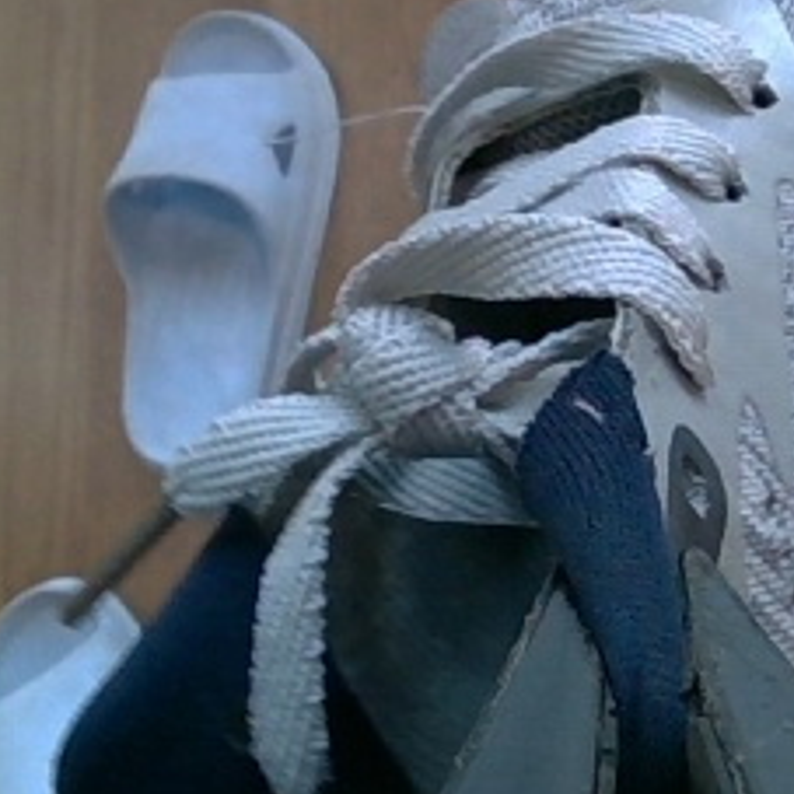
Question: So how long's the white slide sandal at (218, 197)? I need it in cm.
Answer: 24.0 cm, roughly.

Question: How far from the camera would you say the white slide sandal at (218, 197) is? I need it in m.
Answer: The white slide sandal at (218, 197) sits about 0.674 m away.

